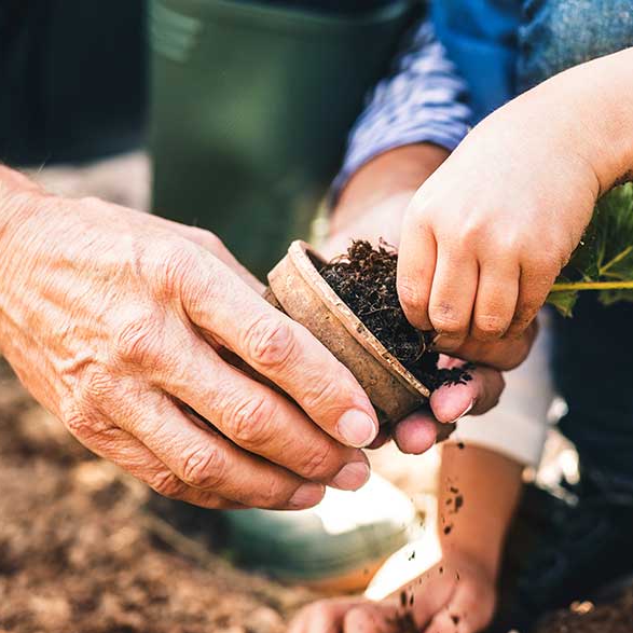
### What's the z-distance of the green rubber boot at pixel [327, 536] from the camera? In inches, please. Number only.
29.3

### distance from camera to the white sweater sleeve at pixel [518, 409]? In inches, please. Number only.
27.2

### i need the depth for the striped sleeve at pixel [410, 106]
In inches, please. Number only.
27.0

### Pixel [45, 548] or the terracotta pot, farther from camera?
pixel [45, 548]

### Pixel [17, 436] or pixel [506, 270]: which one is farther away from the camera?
pixel [17, 436]

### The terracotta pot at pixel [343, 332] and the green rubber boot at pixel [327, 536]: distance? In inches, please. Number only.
9.9

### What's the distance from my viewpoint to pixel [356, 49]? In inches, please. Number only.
31.4

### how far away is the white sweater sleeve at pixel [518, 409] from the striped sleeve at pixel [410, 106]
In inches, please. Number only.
6.6

